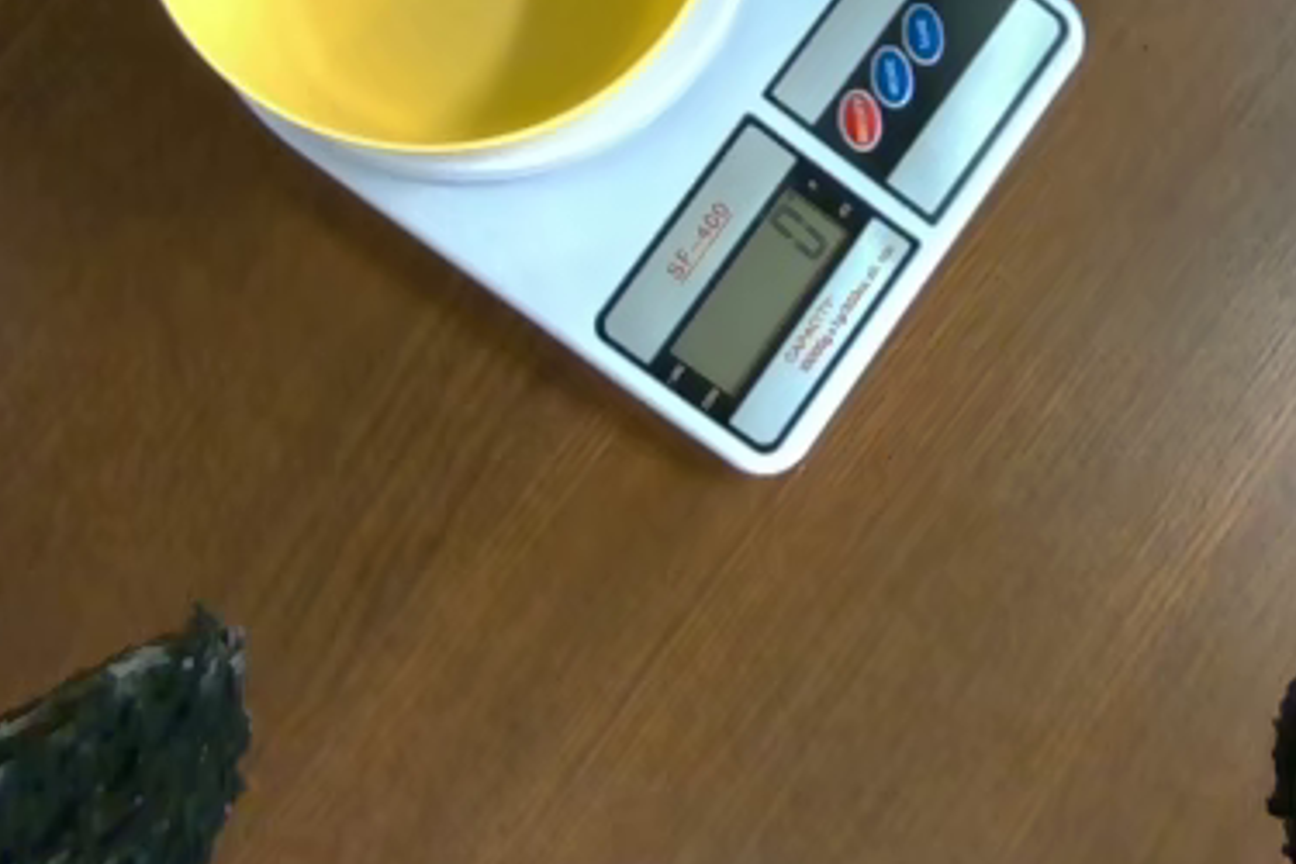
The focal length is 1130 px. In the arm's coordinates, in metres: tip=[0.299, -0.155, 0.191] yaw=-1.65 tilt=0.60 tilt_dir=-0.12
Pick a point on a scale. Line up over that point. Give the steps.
Scale: pixel (720, 254)
Where the gripper would land: (750, 548)
Gap right in the image ~ -0.009 m
Gap up in the image ~ 0.075 m
Image right, in the arm's axes = (cos(yaw), sin(yaw)) = (cos(-1.65), sin(-1.65)) = (-0.079, -0.997)
Image up, in the arm's axes = (-sin(yaw), cos(yaw)) = (0.997, -0.079)
Move = gap right * image right + gap up * image up = -0.009 * (-0.079, -0.997) + 0.075 * (0.997, -0.079) = (0.075, 0.003) m
Target = tip + move = (0.299, -0.155) + (0.075, 0.003) = (0.374, -0.152) m
Distance to move = sqrt(0.075**2 + 0.003**2) = 0.075 m
Lined up before the move (within 0.02 m)? 0.075 >= 0.02, so no
